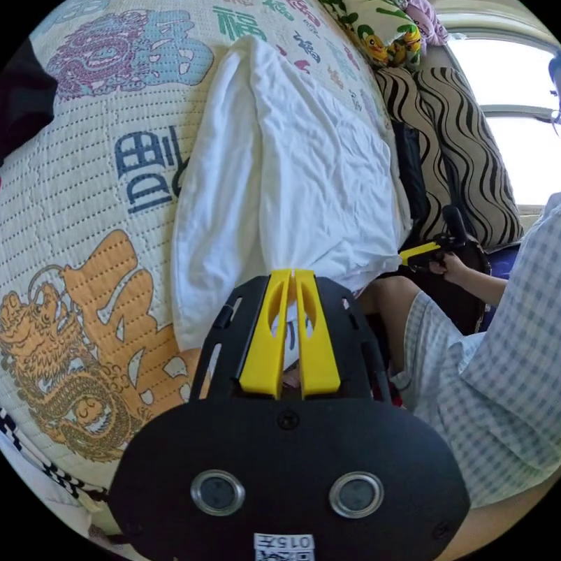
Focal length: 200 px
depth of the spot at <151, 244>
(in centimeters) 12.8 cm.
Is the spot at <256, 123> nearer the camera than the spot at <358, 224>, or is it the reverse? The spot at <256, 123>.
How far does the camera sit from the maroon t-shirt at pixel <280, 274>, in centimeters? Maroon t-shirt not found.
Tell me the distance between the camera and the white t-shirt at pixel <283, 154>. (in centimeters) 17.8 cm.
